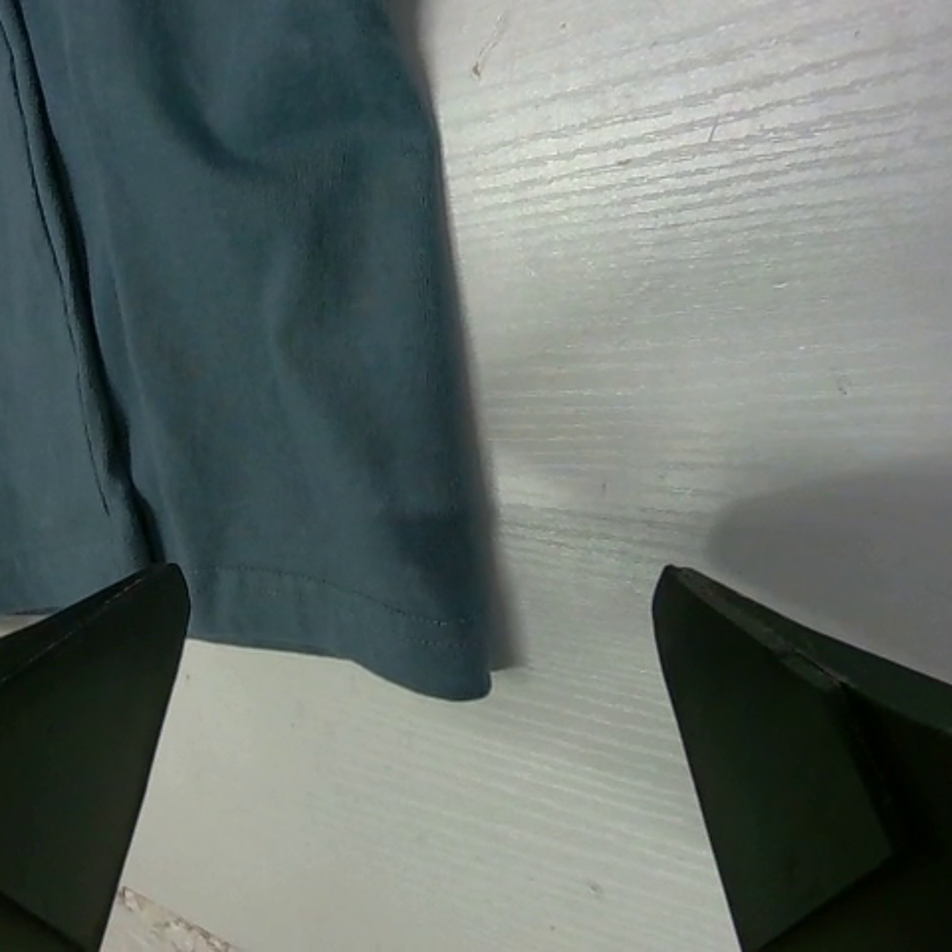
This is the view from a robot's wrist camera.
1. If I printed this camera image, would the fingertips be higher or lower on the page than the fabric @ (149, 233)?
Lower.
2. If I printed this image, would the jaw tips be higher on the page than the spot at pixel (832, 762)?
Yes.
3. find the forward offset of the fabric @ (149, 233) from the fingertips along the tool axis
9.6 cm.
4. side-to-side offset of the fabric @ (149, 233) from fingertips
7.0 cm to the left.
